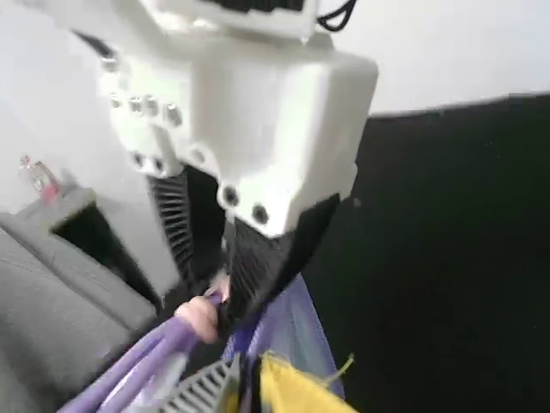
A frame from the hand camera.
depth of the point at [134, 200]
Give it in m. ~0.728 metres.
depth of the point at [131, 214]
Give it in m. ~0.726 metres.
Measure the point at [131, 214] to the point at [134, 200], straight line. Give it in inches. ~1.1 inches.
